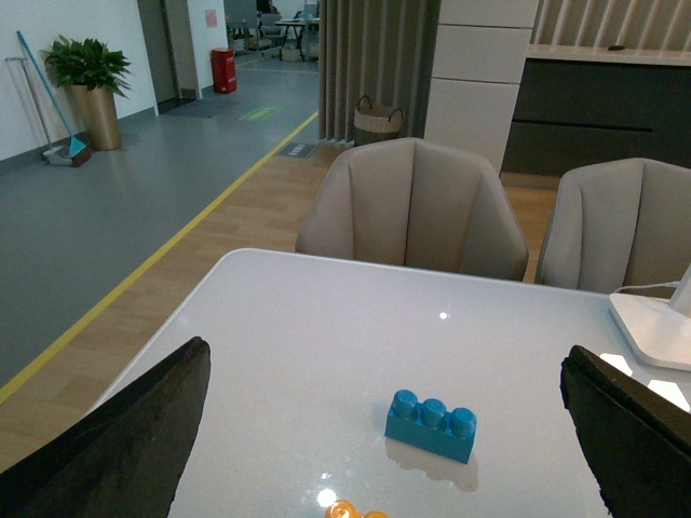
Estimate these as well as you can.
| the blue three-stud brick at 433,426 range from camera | 18 inches |
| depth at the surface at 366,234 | 35 inches |
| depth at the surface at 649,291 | 31 inches |
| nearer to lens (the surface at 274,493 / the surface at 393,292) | the surface at 274,493 |
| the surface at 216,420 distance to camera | 20 inches |
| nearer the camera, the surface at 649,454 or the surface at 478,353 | the surface at 649,454 |
